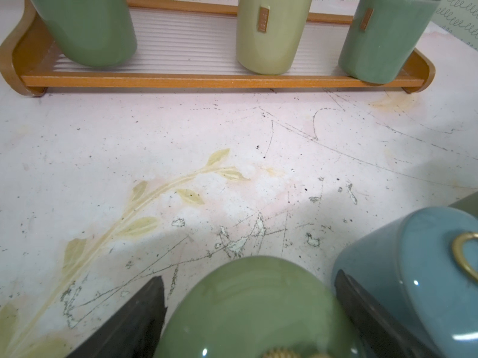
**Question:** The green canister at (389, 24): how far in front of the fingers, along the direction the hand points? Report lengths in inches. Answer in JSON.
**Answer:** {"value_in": 8}

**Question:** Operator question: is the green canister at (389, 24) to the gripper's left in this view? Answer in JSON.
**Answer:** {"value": false}

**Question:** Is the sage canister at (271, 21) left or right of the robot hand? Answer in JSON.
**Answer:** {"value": "right"}

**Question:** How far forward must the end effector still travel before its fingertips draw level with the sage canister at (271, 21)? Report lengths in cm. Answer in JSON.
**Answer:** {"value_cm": 19}

